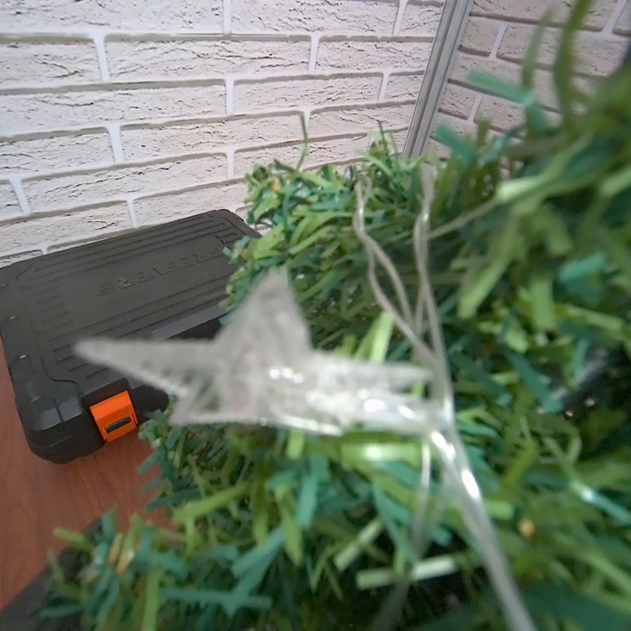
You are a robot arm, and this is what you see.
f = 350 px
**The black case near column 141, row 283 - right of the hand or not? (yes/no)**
No.

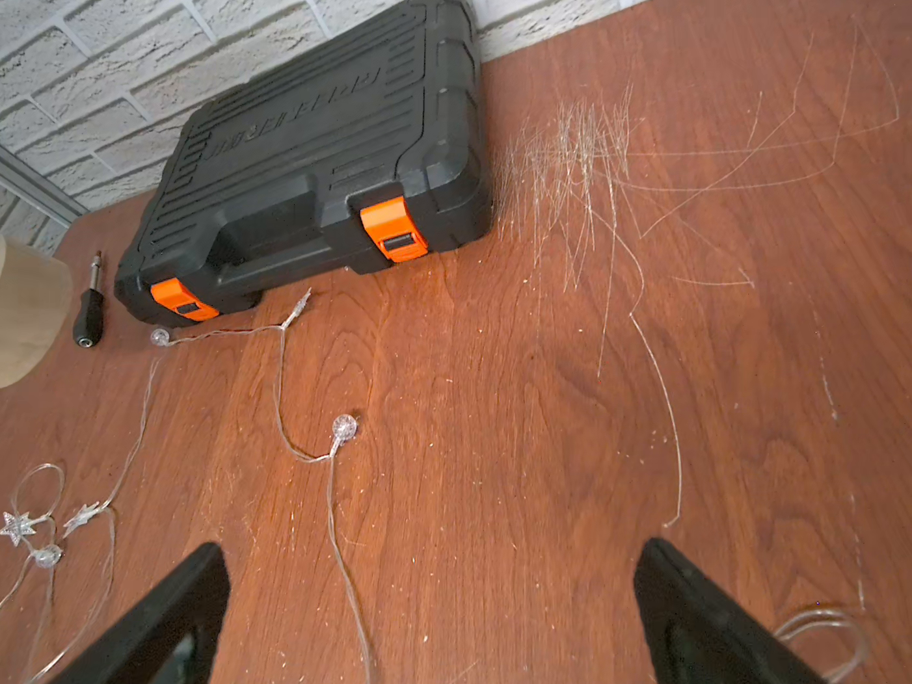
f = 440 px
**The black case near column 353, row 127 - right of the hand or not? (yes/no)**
No.

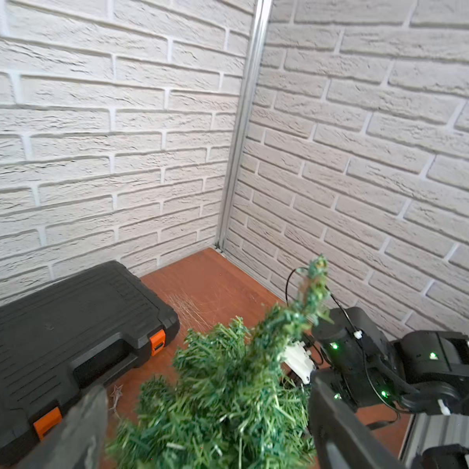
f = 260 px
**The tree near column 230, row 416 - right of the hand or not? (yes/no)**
Yes.

